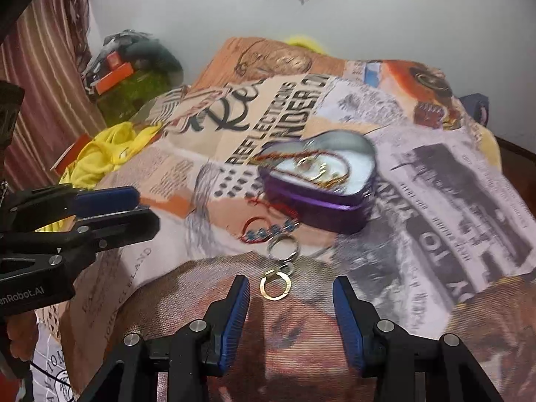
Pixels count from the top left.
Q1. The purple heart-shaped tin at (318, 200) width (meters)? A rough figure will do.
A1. The purple heart-shaped tin at (318, 200): about 0.09 meters.

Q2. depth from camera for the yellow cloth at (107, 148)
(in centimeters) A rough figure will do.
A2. Roughly 45 centimeters from the viewpoint.

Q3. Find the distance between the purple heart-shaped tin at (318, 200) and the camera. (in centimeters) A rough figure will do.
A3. The purple heart-shaped tin at (318, 200) sits about 15 centimeters away.

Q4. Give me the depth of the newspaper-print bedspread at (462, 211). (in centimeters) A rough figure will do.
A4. Estimated at 15 centimeters.

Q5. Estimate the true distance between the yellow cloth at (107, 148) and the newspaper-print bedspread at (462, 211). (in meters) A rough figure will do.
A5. About 0.73 meters.

